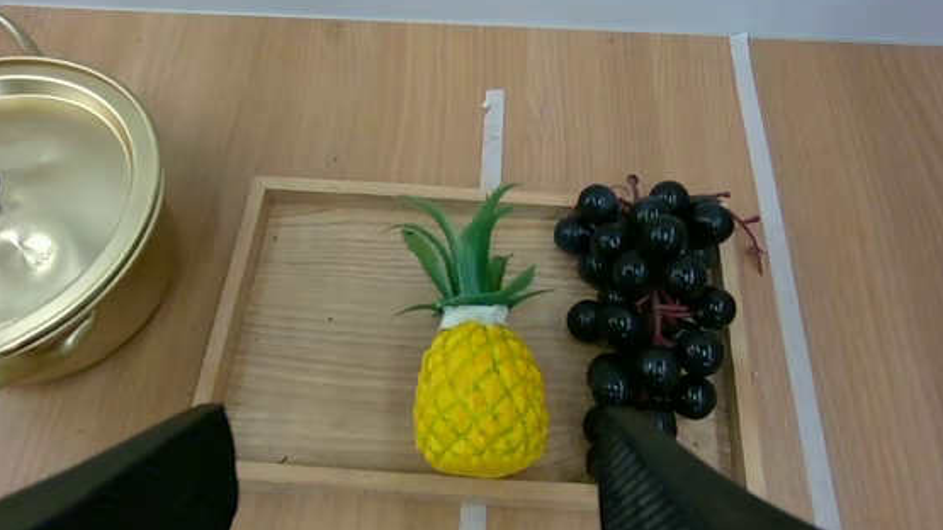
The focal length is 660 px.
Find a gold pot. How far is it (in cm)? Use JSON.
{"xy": [56, 248], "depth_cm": 28.7}
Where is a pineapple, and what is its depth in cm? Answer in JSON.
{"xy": [479, 398], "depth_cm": 26.3}
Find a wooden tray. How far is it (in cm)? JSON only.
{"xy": [310, 364], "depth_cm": 32.9}
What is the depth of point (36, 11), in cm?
45.2
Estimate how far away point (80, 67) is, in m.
0.328
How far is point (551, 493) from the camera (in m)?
0.287
